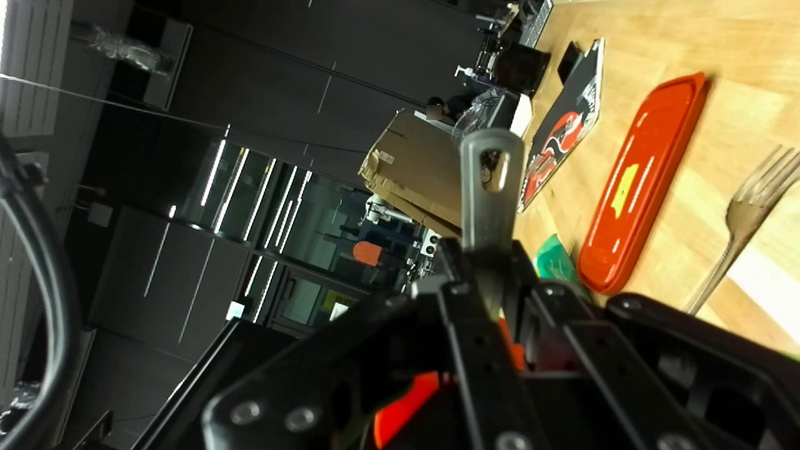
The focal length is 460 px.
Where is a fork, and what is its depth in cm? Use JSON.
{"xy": [744, 219], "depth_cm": 32.5}
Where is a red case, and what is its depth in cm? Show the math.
Position in the image: (644, 188)
Edges: (592, 289), (685, 75)
Size in pixels = sqrt((685 - 592)^2 + (289 - 75)^2) = 233 px
Physical size: about 23.7 cm
Depth = focal length * physical size / size in pixels = 460 * 23.7 / 233 = 46.8 cm
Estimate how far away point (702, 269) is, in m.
0.36
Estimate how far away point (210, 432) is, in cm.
7.6
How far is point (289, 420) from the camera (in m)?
0.08
